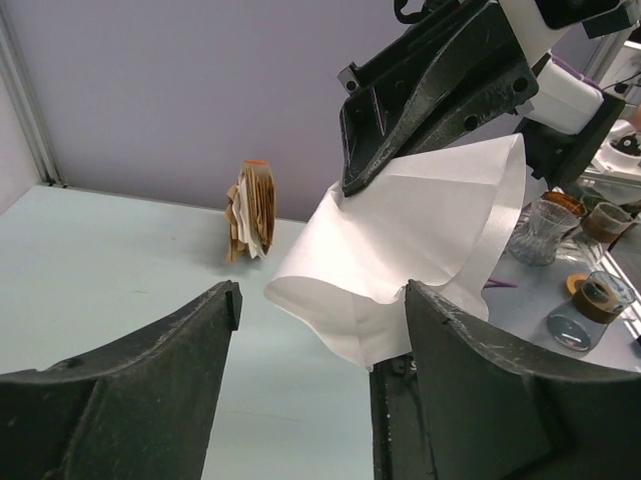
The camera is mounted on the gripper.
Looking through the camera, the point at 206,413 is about 117 millimetres away.
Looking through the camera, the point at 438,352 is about 110 millimetres away.
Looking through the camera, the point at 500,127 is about 769 millimetres away.
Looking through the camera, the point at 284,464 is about 487 millimetres away.
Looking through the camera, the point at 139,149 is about 837 millimetres away.
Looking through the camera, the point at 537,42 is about 219 millimetres away.
